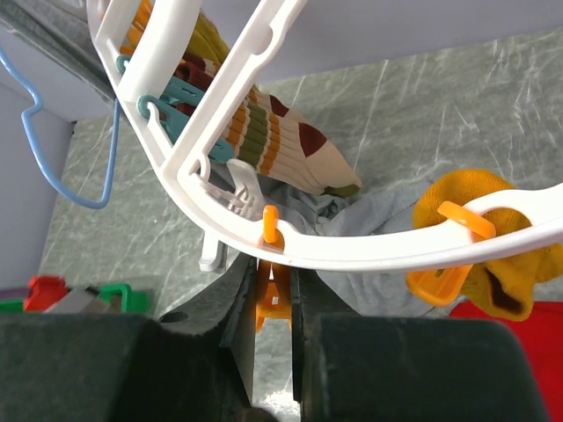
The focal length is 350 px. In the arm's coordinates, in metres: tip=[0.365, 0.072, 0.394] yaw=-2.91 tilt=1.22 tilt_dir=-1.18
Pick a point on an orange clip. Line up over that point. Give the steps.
Orange clip: at (273, 276)
Going straight down, the gripper lands at: (275, 252)
Error right in the image ≈ 0.010 m
Error up in the image ≈ -0.013 m
Image right, in the arm's axes = (cos(yaw), sin(yaw)) = (cos(-2.91), sin(-2.91)) = (-0.973, -0.230)
Image up, in the arm's axes = (-sin(yaw), cos(yaw)) = (0.230, -0.973)
Move = error right × image right + error up × image up = 0.010 × (-0.973, -0.230) + (-0.013) × (0.230, -0.973) = (-0.013, 0.010) m
Target = tip + move = (0.365, 0.072) + (-0.013, 0.010) = (0.352, 0.082) m
Distance to move = √((-0.013)² + 0.010²) = 0.016 m
Lined up to begin with (within 0.02 m)? 0.016 < 0.02, so yes
